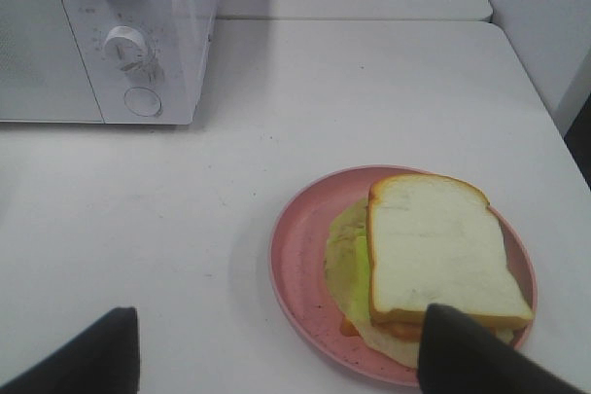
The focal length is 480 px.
How should I move, left or right, to get my gripper in line with the pink plate at (295, 248)?
Answer:
right
With respect to the gripper, is the sandwich at (435, 257) located on the left or on the right?
Answer:
right
how far away is the sandwich at (435, 257) from the camera in this shot
Answer in metres.
Answer:
0.367 metres
gripper pushed 0.4 metres where it points... still short of the pink plate at (295, 248)? Reply YES or NO.
Answer:
NO
